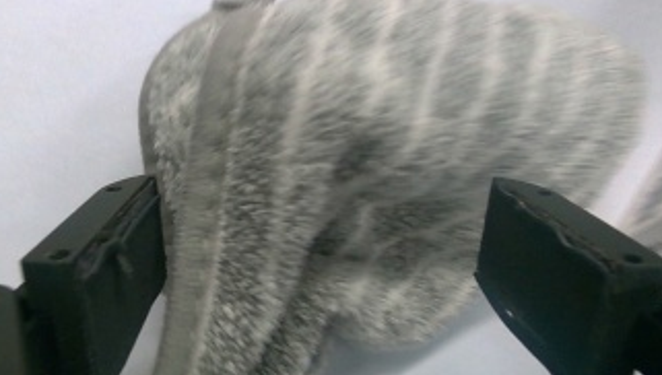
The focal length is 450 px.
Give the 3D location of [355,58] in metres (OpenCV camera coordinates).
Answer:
(0.005, -0.029, 0.104)

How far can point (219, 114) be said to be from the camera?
0.114 m

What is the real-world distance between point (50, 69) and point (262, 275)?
0.154m

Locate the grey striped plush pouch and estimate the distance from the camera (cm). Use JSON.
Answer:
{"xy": [394, 157], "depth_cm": 12.4}

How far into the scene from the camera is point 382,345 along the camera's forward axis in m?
0.149

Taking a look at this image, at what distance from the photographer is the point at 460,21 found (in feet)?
0.379

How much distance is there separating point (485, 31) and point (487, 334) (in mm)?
108

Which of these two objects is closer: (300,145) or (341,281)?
(300,145)

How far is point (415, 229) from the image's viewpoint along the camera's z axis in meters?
0.134

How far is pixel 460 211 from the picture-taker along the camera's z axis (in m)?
0.131

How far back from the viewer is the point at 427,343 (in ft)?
0.530

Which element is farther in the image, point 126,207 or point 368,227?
point 368,227

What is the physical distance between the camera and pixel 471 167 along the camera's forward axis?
12.2cm

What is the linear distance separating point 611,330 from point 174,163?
0.097 meters

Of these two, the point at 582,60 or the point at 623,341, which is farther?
the point at 582,60

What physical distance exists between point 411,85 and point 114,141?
0.433 feet

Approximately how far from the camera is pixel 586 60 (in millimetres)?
126

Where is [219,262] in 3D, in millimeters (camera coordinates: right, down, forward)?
(-29, 20, 115)
